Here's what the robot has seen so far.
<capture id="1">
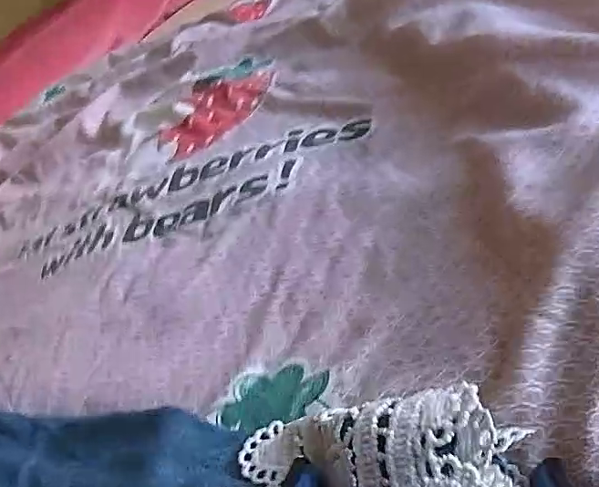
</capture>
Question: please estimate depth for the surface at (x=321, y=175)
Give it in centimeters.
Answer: The camera is 24.4 cm from the surface at (x=321, y=175).

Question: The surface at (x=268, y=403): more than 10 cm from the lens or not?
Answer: yes

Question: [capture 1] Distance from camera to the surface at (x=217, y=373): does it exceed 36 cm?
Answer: no

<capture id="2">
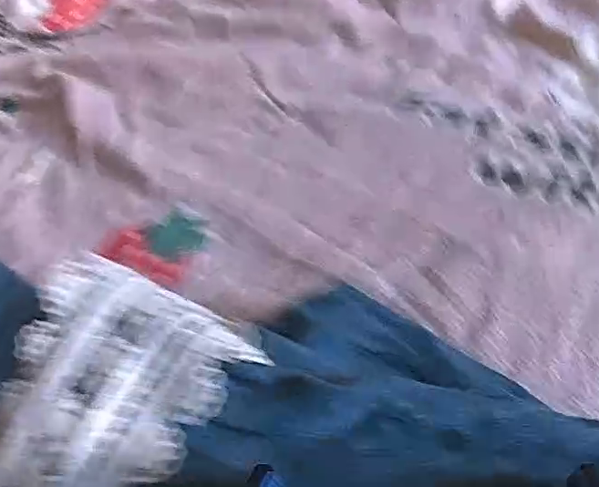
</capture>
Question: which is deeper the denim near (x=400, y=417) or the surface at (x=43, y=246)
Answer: The more distant is the surface at (x=43, y=246).

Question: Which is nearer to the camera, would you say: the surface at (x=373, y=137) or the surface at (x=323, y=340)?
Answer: The surface at (x=323, y=340), it seems.

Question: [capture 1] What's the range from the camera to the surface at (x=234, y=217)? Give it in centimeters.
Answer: Close to 25.2 cm.

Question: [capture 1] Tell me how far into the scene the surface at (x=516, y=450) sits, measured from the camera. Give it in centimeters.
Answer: I'd say 10.6 cm.

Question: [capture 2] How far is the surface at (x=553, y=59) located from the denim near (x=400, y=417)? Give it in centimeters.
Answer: About 25.3 cm, straight-line.

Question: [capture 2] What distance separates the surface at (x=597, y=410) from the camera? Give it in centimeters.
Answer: Depth: 13.6 cm.

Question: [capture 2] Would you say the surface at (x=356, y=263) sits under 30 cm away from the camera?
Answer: yes

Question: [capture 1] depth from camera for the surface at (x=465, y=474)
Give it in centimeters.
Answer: 9.2 cm or so.

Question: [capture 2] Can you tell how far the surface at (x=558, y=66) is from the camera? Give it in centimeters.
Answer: I'd say 28.2 cm.

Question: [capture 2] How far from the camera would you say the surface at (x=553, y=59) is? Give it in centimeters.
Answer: It's 28.9 cm away.

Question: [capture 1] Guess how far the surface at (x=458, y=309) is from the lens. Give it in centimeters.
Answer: Around 14.3 cm.

